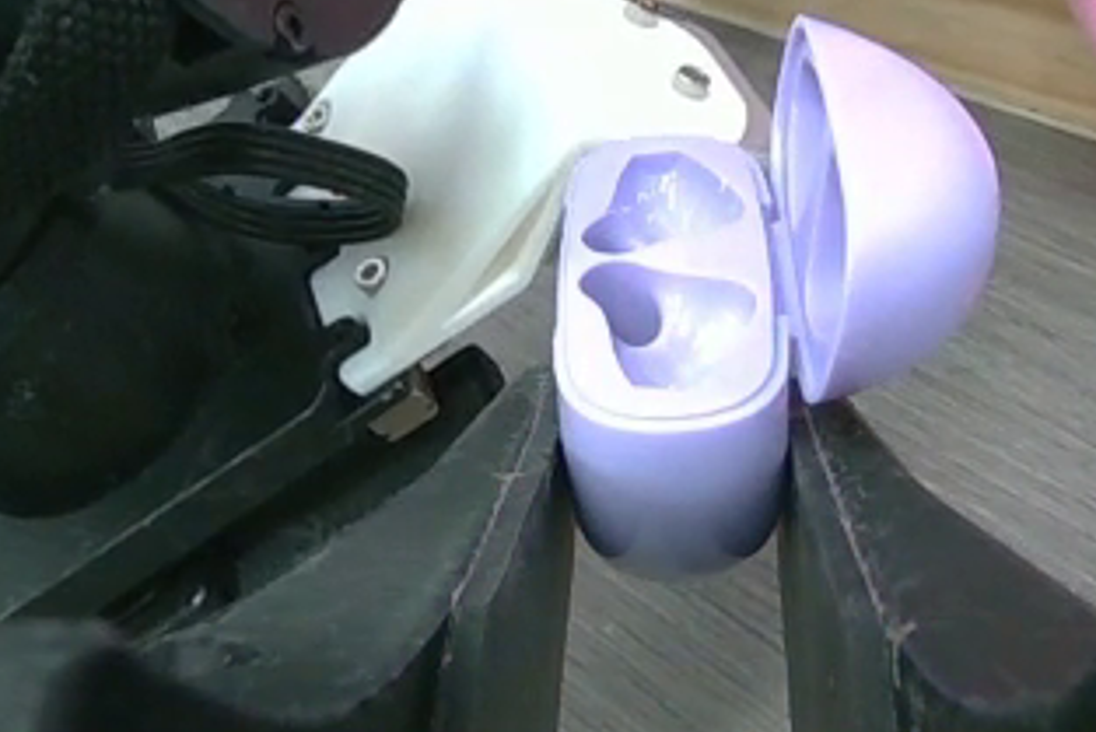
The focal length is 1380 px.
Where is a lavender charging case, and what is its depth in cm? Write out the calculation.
Position in the image: (726, 278)
Opposite edges: (567, 467), (922, 75)
Span in pixels = √((922 − 567)² + (467 − 75)²) = 529 px
Actual span ≈ 4.6 cm
Depth = focal length × actual span ÷ span in pixels = 1380 × 4.6 ÷ 529 = 12.0 cm
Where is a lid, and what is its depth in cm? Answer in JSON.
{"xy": [880, 169], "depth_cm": 11.2}
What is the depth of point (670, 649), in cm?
30.4
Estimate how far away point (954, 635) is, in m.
0.078
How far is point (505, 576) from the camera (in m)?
0.095
